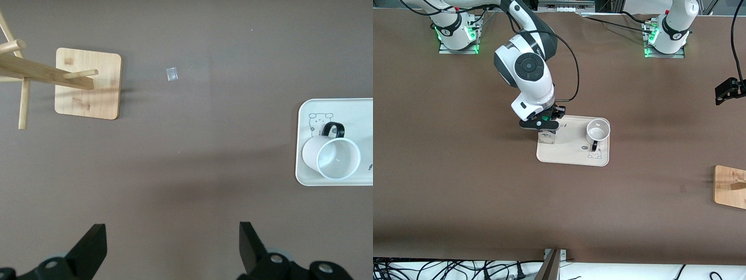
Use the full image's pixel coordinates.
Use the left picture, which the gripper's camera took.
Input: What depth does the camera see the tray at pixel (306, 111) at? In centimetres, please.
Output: 55.4 centimetres from the camera.
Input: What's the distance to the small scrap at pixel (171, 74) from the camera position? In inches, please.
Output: Roughly 21.8 inches from the viewpoint.
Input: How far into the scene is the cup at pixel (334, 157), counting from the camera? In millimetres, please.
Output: 569 millimetres from the camera.
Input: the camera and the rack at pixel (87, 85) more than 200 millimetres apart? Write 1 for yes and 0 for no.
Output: 1
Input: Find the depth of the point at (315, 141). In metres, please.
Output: I'd estimate 0.529 metres.
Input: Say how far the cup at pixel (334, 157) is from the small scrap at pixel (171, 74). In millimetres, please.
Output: Best guess: 461 millimetres.
